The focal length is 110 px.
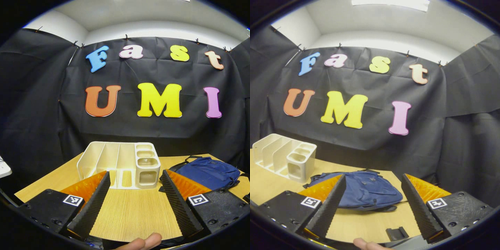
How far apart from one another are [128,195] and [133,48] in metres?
1.199

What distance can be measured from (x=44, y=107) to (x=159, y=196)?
1.067 metres

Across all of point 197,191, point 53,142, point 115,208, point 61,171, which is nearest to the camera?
point 197,191

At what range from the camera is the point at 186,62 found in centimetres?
69.8

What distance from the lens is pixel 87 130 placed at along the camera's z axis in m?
0.861

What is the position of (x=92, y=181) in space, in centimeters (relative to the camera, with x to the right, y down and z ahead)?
(-4.1, 7.7, 11.3)

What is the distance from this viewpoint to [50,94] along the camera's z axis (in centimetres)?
79.7

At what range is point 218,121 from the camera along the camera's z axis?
0.647m

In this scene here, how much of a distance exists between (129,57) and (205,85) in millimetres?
693

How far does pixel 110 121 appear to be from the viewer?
832mm

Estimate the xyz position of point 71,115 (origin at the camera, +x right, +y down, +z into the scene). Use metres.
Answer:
(-0.469, -0.091, 0.875)

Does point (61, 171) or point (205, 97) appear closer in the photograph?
point (61, 171)

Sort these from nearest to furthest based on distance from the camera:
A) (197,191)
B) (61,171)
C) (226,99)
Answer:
1. (197,191)
2. (61,171)
3. (226,99)

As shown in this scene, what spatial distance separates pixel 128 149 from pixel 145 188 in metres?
0.251

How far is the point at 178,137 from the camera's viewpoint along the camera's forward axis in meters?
0.754

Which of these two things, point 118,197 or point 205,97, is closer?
point 118,197

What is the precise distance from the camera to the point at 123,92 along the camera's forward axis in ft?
2.684

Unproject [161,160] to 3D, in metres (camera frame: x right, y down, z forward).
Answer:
(0.254, 0.290, 0.707)

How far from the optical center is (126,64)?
31.83 inches

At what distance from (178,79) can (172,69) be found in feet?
0.379

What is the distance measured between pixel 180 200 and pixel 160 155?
787 millimetres

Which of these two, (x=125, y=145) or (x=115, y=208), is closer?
(x=115, y=208)

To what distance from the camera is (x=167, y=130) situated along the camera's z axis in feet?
2.524
